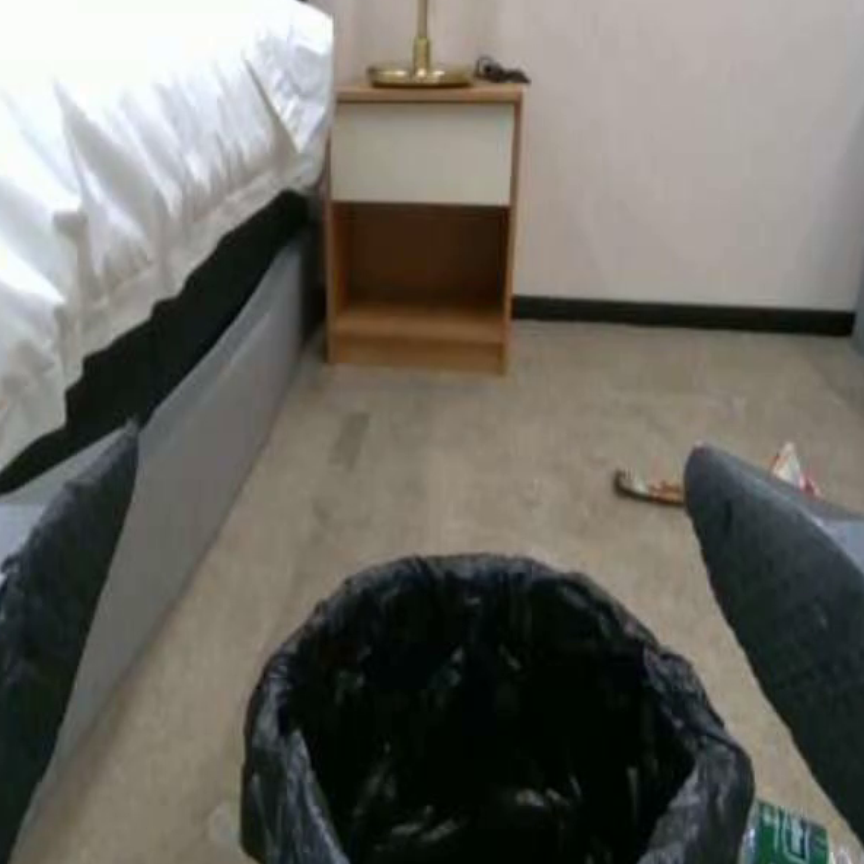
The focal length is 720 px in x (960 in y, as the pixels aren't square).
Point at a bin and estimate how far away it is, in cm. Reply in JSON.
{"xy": [497, 745], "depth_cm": 52.3}
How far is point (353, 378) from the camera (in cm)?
152.7
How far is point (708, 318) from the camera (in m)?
1.753
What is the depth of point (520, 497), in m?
1.168
